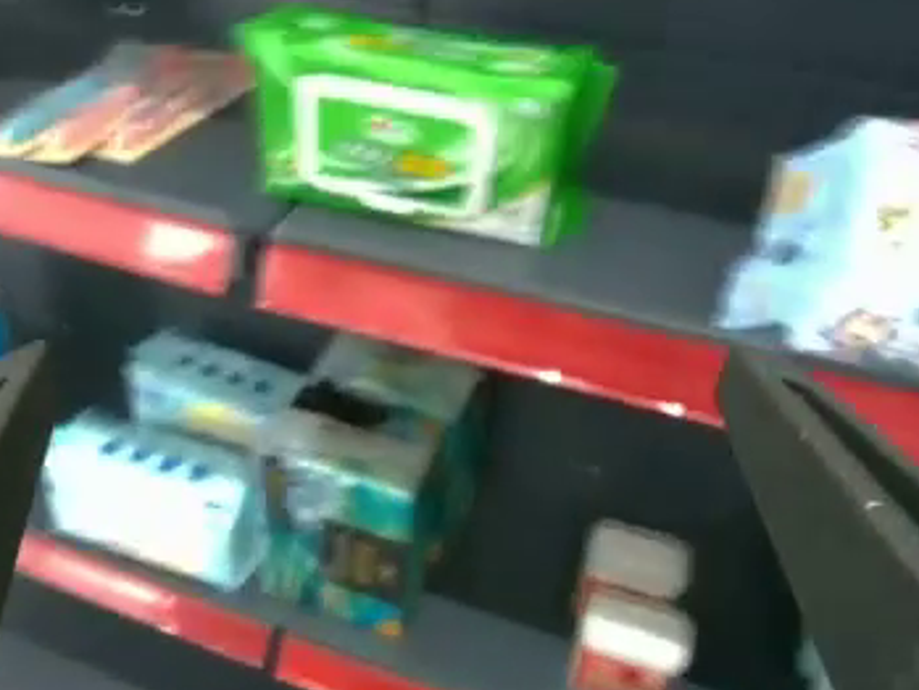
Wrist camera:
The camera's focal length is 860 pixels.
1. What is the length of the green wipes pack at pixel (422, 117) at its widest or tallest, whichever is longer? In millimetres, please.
I'd say 189 millimeters.
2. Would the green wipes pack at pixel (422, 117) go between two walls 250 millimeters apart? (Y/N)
Y.
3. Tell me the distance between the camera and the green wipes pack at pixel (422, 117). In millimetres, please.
It's about 469 millimeters away.
